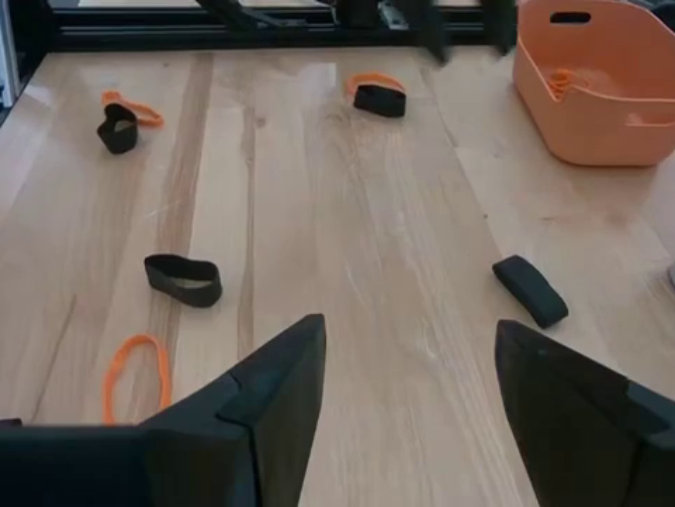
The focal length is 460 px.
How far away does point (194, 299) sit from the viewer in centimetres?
30.7

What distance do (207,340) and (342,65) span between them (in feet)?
1.22

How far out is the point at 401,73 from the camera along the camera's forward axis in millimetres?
521

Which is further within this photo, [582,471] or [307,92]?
[307,92]

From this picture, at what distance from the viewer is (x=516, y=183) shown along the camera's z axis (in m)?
0.40

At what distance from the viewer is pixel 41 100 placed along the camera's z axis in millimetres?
475

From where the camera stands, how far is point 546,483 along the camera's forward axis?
79 millimetres

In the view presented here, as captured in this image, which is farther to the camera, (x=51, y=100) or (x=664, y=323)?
(x=51, y=100)

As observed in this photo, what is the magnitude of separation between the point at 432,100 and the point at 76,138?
1.143 feet

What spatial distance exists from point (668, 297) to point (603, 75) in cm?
31.8

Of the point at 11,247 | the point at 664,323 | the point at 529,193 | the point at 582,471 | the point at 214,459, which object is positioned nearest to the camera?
the point at 214,459

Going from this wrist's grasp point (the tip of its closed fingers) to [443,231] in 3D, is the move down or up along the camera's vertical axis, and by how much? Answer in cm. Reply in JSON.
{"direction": "up", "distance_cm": 3.7}

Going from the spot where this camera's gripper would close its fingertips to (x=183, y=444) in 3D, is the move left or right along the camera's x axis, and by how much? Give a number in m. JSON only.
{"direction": "left", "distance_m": 0.033}

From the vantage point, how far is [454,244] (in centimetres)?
35.1

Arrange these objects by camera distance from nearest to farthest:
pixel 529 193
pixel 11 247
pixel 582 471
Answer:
1. pixel 582 471
2. pixel 11 247
3. pixel 529 193

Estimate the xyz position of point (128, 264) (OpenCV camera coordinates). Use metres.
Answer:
(-0.148, 0.007, 0.338)

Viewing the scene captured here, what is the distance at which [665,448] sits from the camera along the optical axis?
0.05 meters

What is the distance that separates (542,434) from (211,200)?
13.37 inches

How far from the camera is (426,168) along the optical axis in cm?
41.1

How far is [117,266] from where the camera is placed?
13.26 inches

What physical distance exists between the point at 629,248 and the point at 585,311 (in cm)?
8.4

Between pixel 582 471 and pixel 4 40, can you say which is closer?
pixel 582 471

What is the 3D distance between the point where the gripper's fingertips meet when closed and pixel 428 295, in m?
0.22

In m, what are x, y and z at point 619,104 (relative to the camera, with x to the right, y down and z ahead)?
(0.227, -0.120, 0.350)

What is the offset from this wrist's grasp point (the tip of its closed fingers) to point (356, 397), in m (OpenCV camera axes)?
(-0.007, 0.066, 0.163)

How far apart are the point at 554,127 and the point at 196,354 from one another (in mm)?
355

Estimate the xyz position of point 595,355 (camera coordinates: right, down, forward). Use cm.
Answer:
(17.0, 6.7, 28.7)
